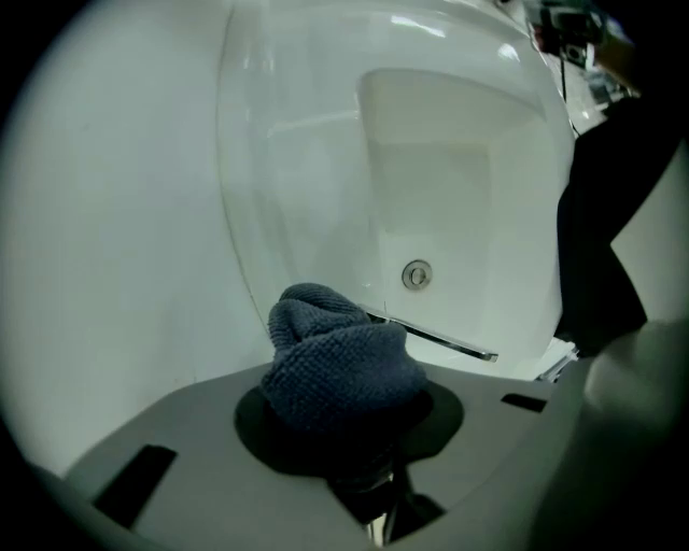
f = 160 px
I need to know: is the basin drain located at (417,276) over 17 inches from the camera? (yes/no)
no
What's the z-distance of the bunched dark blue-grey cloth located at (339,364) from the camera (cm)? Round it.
6 centimeters
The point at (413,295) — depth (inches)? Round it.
13 inches
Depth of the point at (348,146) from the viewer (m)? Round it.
0.13 meters
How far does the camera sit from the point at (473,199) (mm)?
251 millimeters
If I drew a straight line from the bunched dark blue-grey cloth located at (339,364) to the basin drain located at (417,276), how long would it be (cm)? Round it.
29 centimeters
